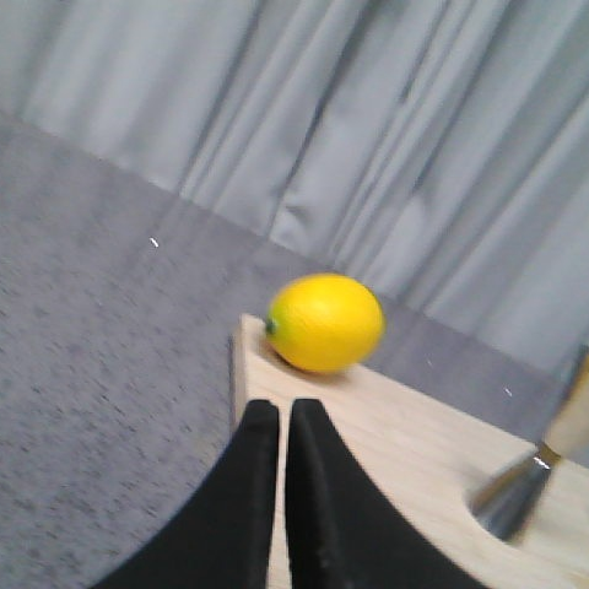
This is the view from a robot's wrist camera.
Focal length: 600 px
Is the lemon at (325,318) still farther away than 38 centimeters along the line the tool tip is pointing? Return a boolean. False
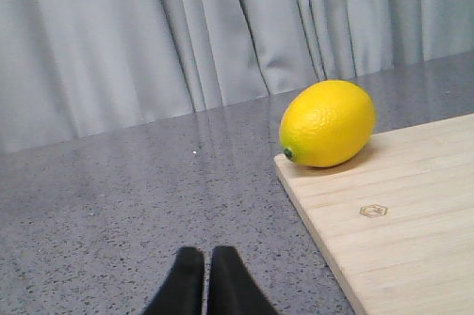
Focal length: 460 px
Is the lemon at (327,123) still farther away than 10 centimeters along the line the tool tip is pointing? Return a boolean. True
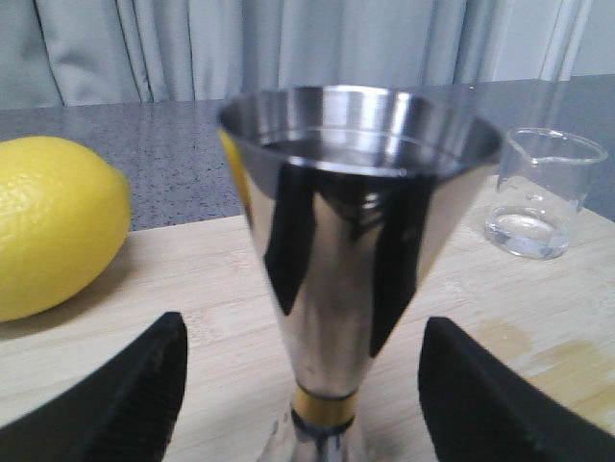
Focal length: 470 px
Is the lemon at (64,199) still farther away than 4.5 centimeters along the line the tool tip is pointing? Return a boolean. True
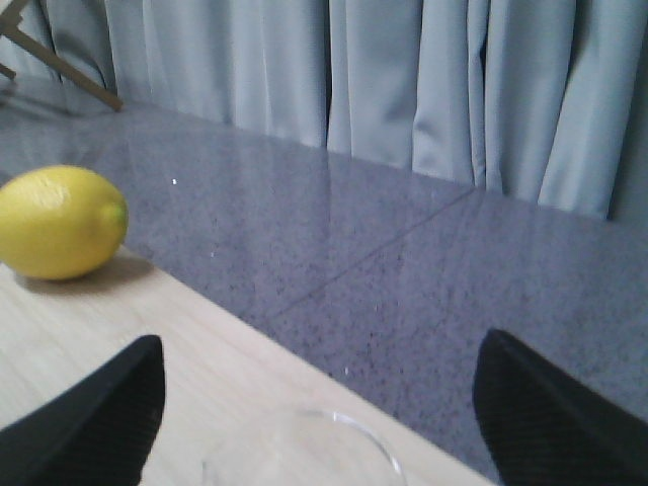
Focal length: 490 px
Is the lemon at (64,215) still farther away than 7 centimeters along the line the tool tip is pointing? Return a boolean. True
